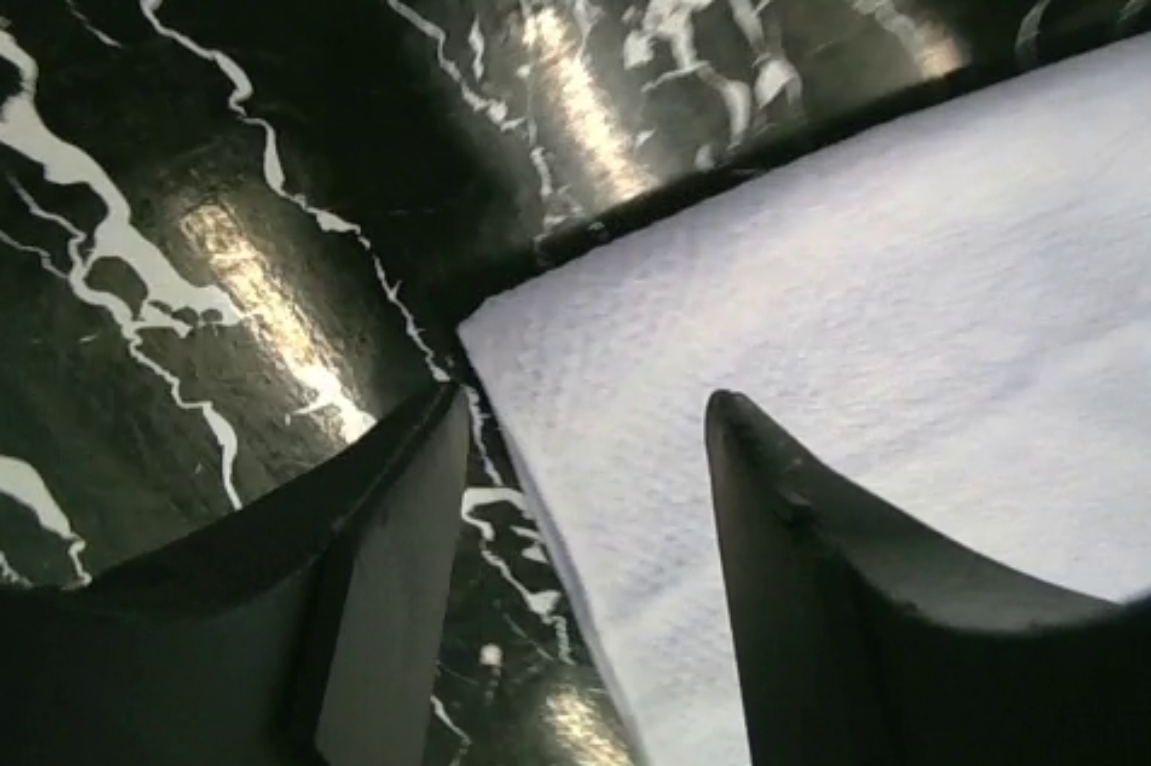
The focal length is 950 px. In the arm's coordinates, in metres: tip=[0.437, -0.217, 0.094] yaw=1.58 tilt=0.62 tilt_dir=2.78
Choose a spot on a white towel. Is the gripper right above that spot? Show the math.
White towel: pixel (1043, 305)
Spot straight below the gripper: (505, 279)
Gap right in the image ≈ 0.144 m
Gap up in the image ≈ -0.014 m
Image right, in the arm's axes = (cos(yaw), sin(yaw)) = (cos(1.58), sin(1.58)) = (-0.009, 1.000)
Image up, in the arm's axes = (-sin(yaw), cos(yaw)) = (-1.000, -0.009)
Move = gap right × image right + gap up × image up = 0.144 × (-0.009, 1.000) + (-0.014) × (-1.000, -0.009) = (0.013, 0.144) m
Goal = tip + move = (0.437, -0.217) + (0.013, 0.144) = (0.450, -0.073) m
Length of the move = √(0.013² + 0.144²) = 0.145 m
Lined up (within 0.02 m)? 0.145 ≥ 0.02, so no
